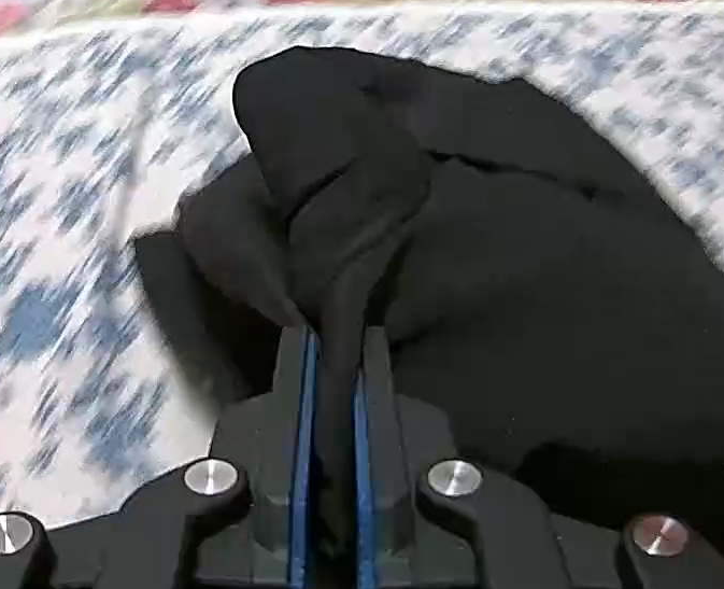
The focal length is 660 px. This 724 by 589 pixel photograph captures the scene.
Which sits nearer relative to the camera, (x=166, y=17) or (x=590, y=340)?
(x=590, y=340)

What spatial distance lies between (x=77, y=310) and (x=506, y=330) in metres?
0.264

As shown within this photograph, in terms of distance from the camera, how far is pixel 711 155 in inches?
18.37

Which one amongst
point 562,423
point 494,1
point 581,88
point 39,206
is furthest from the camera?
point 494,1

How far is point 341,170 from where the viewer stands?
161mm

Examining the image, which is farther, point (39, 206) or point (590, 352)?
point (39, 206)

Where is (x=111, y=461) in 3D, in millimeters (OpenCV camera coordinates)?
(-105, 74, 265)

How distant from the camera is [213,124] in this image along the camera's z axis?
0.474m

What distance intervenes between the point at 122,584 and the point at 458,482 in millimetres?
42

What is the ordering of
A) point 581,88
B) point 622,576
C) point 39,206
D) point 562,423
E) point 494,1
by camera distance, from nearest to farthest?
point 622,576 → point 562,423 → point 39,206 → point 581,88 → point 494,1

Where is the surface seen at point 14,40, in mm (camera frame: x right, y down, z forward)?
(-385, -269, 623)

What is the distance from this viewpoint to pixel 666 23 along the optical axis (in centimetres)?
64.8

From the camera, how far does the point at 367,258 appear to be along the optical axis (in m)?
0.147

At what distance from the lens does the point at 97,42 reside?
0.593m

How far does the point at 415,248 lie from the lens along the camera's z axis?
5.87 inches

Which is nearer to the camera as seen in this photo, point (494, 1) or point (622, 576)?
point (622, 576)

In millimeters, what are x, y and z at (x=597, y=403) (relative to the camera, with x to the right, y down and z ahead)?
(51, 25, 138)

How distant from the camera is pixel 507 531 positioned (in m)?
0.073

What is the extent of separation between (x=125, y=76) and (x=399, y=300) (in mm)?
488

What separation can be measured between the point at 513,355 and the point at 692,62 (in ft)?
1.917

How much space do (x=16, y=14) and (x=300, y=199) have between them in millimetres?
742

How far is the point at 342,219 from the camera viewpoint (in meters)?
0.153

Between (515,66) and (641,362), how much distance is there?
0.486 meters
